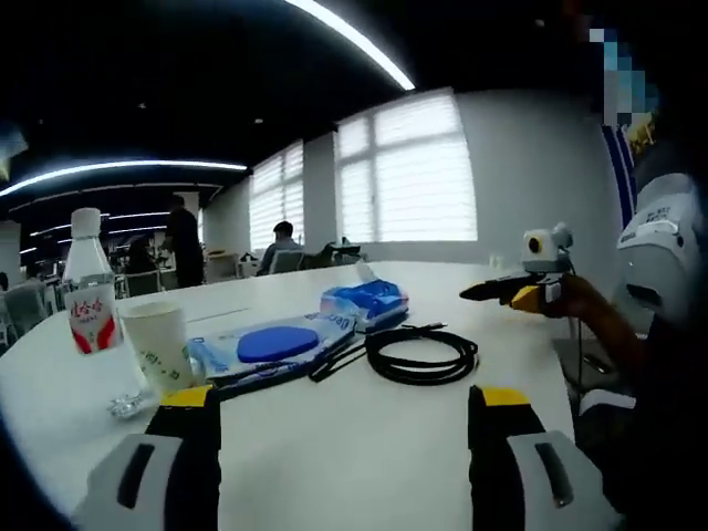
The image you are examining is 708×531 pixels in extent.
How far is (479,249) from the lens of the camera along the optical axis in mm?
2048

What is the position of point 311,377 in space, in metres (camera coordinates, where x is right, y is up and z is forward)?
(-0.038, -0.096, 0.215)

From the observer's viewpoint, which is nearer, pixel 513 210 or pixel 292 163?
pixel 513 210

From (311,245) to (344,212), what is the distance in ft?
2.56

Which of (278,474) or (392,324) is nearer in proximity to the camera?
(278,474)

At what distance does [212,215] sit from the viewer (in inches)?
207.95

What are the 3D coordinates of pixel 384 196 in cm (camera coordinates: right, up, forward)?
(41.9, 102.8, 271.8)

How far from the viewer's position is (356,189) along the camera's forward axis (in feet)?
9.74

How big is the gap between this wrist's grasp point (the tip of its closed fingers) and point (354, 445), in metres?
0.06

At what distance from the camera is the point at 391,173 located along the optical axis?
8.588 feet

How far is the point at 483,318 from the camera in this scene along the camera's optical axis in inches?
14.62

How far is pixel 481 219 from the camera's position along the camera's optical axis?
1992 mm

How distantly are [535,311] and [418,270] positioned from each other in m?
0.94

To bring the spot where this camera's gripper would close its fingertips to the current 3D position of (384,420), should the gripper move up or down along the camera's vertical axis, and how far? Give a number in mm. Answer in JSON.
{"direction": "down", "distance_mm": 56}

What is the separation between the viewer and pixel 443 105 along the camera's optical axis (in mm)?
2011

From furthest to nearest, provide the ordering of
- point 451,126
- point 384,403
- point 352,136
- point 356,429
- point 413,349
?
point 352,136, point 451,126, point 413,349, point 384,403, point 356,429

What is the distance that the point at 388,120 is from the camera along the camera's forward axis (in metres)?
2.50

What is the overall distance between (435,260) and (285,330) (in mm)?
2316

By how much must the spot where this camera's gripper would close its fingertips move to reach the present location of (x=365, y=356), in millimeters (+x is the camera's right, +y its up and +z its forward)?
(21, -39, 141)

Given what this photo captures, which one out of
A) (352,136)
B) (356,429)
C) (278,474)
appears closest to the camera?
(278,474)

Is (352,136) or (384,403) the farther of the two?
(352,136)

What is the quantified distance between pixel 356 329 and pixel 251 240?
4.90 m

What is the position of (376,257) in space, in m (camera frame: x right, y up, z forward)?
(0.327, 0.288, 2.878)

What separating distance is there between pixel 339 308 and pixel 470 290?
0.20 m

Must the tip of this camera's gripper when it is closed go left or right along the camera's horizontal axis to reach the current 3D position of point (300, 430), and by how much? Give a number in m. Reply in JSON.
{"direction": "left", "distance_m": 0.034}

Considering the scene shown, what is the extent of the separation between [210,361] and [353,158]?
10.725ft

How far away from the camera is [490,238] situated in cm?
195.7
